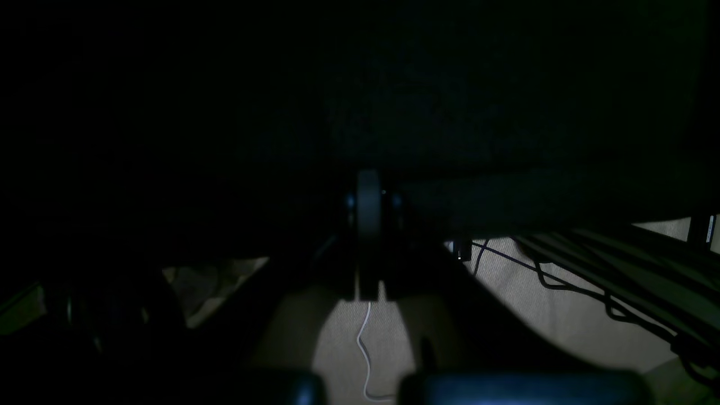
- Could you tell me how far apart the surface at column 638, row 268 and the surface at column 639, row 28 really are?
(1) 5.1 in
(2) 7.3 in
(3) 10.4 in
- 3
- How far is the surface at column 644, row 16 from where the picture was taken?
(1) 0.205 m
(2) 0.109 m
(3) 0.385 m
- 2
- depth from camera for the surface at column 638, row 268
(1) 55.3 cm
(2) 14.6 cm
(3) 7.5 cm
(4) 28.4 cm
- 4
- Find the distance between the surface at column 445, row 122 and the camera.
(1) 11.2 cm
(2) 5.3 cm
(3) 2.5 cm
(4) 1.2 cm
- 1
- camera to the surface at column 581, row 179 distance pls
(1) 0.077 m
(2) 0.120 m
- 2
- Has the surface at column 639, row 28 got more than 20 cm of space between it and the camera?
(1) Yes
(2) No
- 2
